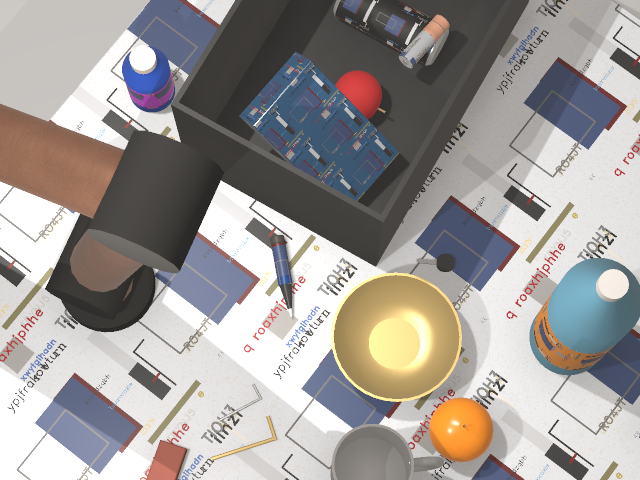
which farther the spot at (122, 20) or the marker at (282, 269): the spot at (122, 20)
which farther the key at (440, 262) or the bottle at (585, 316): the key
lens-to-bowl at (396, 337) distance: 1.9 m
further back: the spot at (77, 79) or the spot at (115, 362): the spot at (77, 79)
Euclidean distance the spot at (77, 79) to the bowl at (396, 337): 1.1 m
